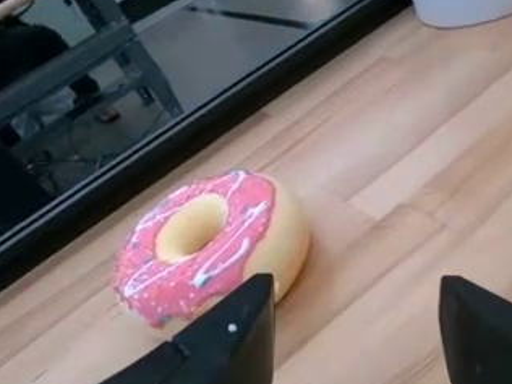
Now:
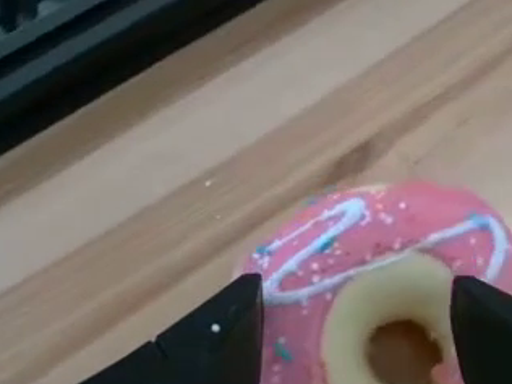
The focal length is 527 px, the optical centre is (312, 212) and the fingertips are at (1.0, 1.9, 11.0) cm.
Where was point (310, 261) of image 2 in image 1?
[158, 211]
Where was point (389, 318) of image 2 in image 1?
[195, 222]
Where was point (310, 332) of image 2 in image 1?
[150, 234]
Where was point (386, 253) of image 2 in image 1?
[192, 198]
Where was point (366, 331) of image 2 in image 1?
[182, 229]
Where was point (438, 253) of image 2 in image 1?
[214, 189]
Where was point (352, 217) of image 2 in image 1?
[181, 191]
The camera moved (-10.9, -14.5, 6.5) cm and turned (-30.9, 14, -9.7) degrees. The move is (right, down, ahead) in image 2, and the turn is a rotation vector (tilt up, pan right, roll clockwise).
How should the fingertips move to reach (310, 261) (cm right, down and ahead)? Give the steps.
Same point in image 1: (158, 211)
Lens distortion: small
Corrected for the turn = (158, 211) rotated by (30.9, -14, 9.7) degrees = (-14, -178)
Disparity in y = -178 − 261 = -439 px
Pixels from centre = -178 − 212 = -390 px
Depth = (focal length × move down − pixels from centre × move ahead) ÷ disparity = (527 × (-14.5) − (-390) × 6.5) ÷ (-439) = (-7641.5 − (-2535)) ÷ (-439) = -5106.5 ÷ (-439) = 11.6 cm
Right of the camera = (x − centre x) × depth ÷ focal length = (310 − 312) × 11.6 ÷ 527 = 0.0 cm
Down from the camera = (y − centre y) × depth ÷ focal length = (261 − 212) × 11.6 ÷ 527 = 1.1 cm
Offset = (right, down, depth) − fingertips = (0.0, 1.1, 11.6) − (1.0, 1.9, 11.0) = (-1.0, -0.8, 0.6) cm
Would closing now pinch that exact spot? maybe
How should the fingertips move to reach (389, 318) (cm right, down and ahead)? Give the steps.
Same point in image 1: (195, 222)
Lens distortion: small
Corrected for the turn = (195, 222) rotated by (30.9, -14, 9.7) degrees = (40, -147)
Disparity in y = -147 − 318 = -465 px
Pixels from centre = -147 − 212 = -359 px
Depth = (focal length × move down − pixels from centre × move ahead) ÷ disparity = (527 × (-14.5) − (-359) × 6.5) ÷ (-465) = (-7641.5 − (-2333.5)) ÷ (-465) = -5308 ÷ (-465) = 11.4 cm
Right of the camera = (x − centre x) × depth ÷ focal length = (389 − 312) × 11.4 ÷ 527 = 1.7 cm
Down from the camera = (y − centre y) × depth ÷ focal length = (318 − 212) × 11.4 ÷ 527 = 2.3 cm
Offset = (right, down, depth) − fingertips = (1.7, 2.3, 11.4) − (1.0, 1.9, 11.0) = (0.7, 0.4, 0.4) cm
Would closing now pinch that exact spot? yes
